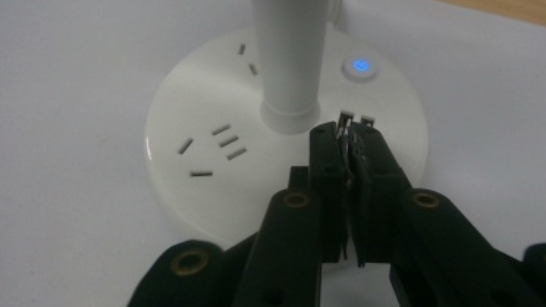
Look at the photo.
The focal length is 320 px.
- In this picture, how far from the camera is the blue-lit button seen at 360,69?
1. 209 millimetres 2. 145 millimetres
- 2
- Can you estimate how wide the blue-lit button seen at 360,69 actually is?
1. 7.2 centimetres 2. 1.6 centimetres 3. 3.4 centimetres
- 2
